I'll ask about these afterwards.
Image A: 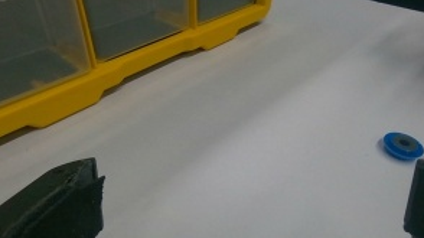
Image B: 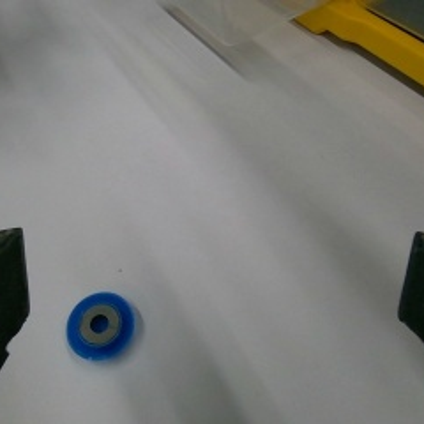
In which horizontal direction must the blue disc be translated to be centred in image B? Right.
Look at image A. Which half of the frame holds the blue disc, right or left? Right.
